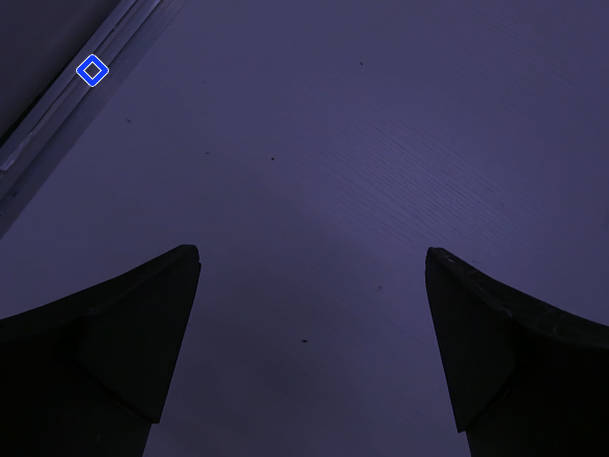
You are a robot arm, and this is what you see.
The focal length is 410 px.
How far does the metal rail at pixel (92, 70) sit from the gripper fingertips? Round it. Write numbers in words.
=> twenty-nine centimetres
